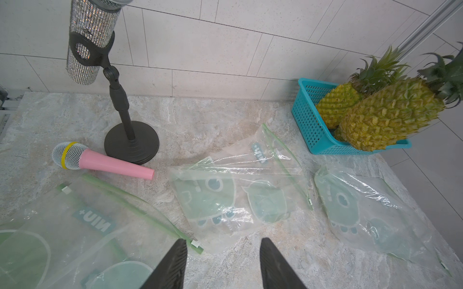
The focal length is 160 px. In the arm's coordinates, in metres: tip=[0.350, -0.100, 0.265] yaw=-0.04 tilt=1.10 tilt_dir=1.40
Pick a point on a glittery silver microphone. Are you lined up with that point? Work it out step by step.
Glittery silver microphone: pixel (94, 14)
Going straight down, the gripper lands at: (189, 263)
Error right in the picture ~ -0.146 m
Error up in the picture ~ 0.196 m
Picture right, in the arm's axes = (cos(yaw), sin(yaw)) = (cos(-0.04), sin(-0.04)) = (0.999, -0.040)
Picture up, in the arm's axes = (-sin(yaw), cos(yaw)) = (0.040, 0.999)
Move = error right * picture right + error up * picture up = -0.146 * (0.999, -0.040) + 0.196 * (0.040, 0.999) = (-0.138, 0.202) m
New position = tip + move = (0.350, -0.100) + (-0.138, 0.202) = (0.212, 0.102) m
Distance to move = sqrt((-0.138)**2 + 0.202**2) = 0.245 m
Lined up (within 0.02 m)? 0.245 >= 0.02, so no
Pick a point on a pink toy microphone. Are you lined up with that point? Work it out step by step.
Pink toy microphone: pixel (73, 155)
Going straight down, the gripper lands at: (189, 263)
Error right in the picture ~ -0.229 m
Error up in the picture ~ 0.148 m
Picture right, in the arm's axes = (cos(yaw), sin(yaw)) = (cos(-0.04), sin(-0.04)) = (0.999, -0.040)
Picture up, in the arm's axes = (-sin(yaw), cos(yaw)) = (0.040, 0.999)
Move = error right * picture right + error up * picture up = -0.229 * (0.999, -0.040) + 0.148 * (0.040, 0.999) = (-0.223, 0.157) m
New position = tip + move = (0.350, -0.100) + (-0.223, 0.157) = (0.127, 0.057) m
Distance to move = sqrt((-0.223)**2 + 0.157**2) = 0.273 m
Lined up (within 0.02 m)? 0.273 >= 0.02, so no
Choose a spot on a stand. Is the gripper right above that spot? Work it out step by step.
Stand: pixel (131, 140)
Going straight down, the gripper lands at: (189, 263)
Error right in the picture ~ -0.159 m
Error up in the picture ~ 0.214 m
Picture right, in the arm's axes = (cos(yaw), sin(yaw)) = (cos(-0.04), sin(-0.04)) = (0.999, -0.040)
Picture up, in the arm's axes = (-sin(yaw), cos(yaw)) = (0.040, 0.999)
Move = error right * picture right + error up * picture up = -0.159 * (0.999, -0.040) + 0.214 * (0.040, 0.999) = (-0.150, 0.220) m
New position = tip + move = (0.350, -0.100) + (-0.150, 0.220) = (0.200, 0.120) m
Distance to move = sqrt((-0.150)**2 + 0.220**2) = 0.266 m
Lined up (within 0.02 m)? 0.266 >= 0.02, so no
